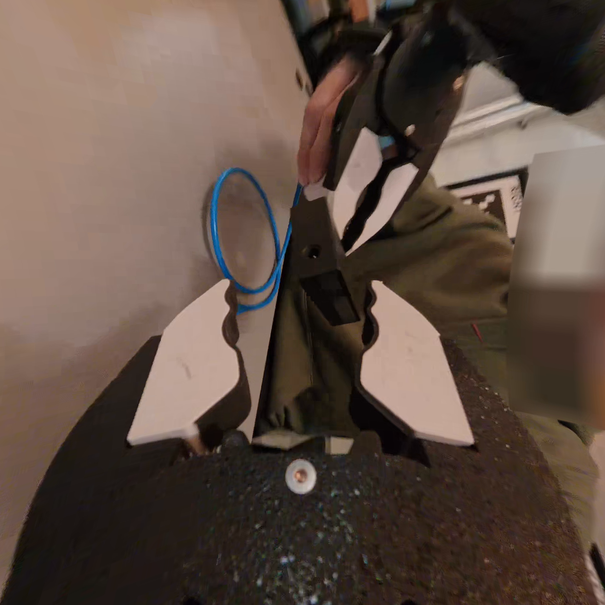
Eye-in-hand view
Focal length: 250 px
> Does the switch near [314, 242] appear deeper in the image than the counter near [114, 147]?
no
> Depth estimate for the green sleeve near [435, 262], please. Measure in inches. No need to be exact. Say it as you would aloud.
sixteen inches
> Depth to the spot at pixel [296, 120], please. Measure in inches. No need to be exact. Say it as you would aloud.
twenty-one inches
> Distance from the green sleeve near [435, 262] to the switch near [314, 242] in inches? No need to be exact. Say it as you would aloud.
fourteen inches
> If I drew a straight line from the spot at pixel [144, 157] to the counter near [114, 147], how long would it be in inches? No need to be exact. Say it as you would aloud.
one inch
